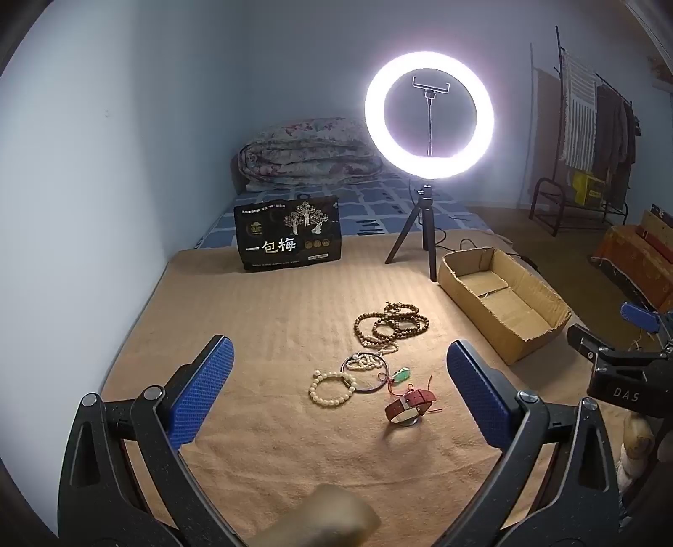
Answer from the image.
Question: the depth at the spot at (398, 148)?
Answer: Estimated at 45.0 cm.

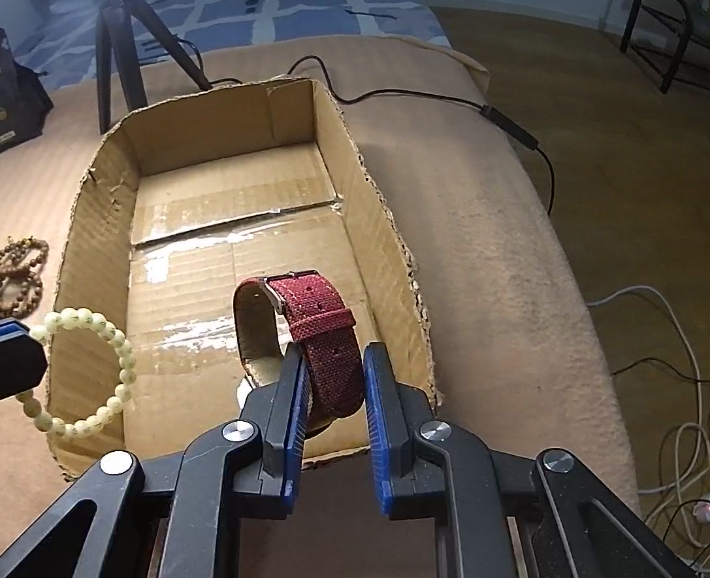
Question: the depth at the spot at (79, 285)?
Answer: Estimated at 18.9 cm.

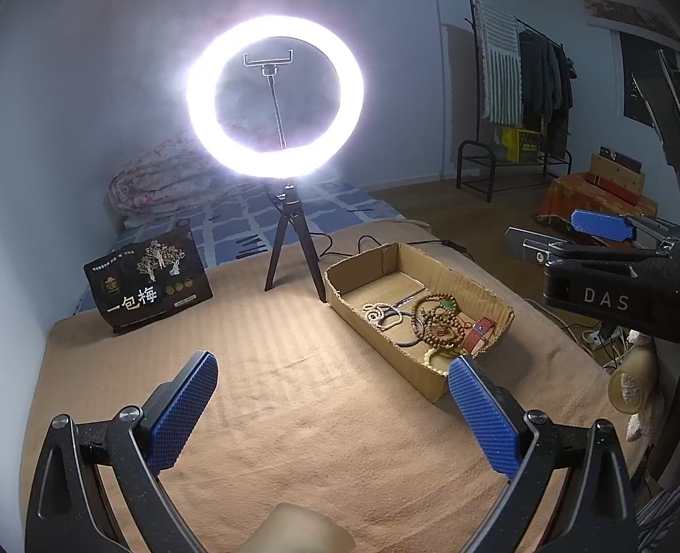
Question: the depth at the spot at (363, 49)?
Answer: Estimated at 135.2 cm.

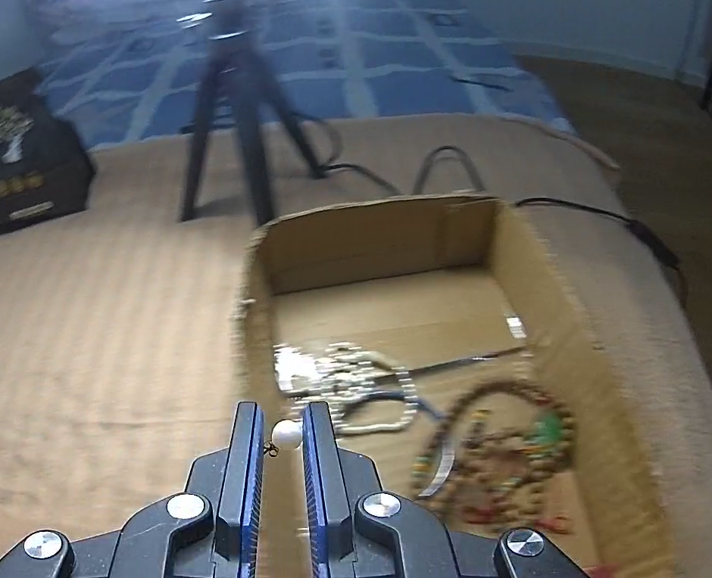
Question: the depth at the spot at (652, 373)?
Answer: Estimated at 27.6 cm.

